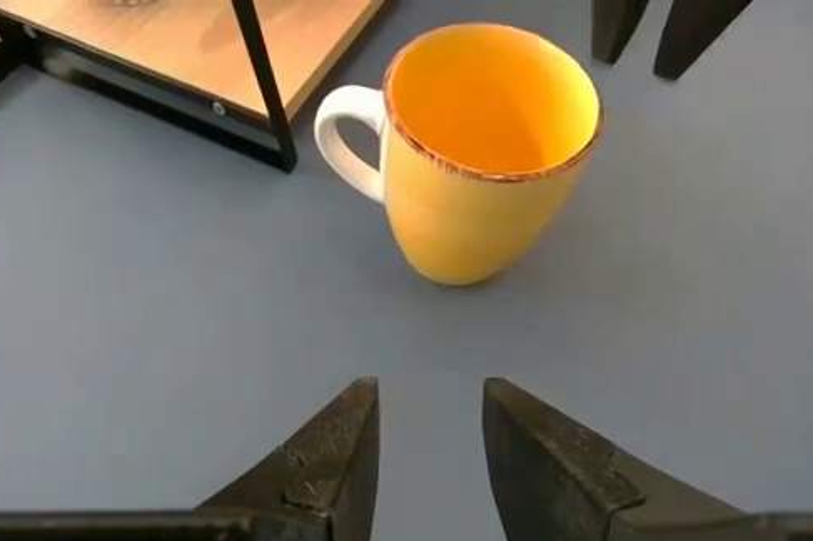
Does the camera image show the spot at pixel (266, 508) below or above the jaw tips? below
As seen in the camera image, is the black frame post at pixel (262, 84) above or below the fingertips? above
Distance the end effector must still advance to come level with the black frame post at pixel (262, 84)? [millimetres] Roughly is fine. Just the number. 193
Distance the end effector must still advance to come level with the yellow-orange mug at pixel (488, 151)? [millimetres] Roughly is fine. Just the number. 160
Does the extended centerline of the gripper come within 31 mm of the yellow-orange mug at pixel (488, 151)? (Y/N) N
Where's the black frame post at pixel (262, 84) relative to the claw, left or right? left
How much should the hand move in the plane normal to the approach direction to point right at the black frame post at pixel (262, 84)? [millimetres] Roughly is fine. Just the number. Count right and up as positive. -71, 68
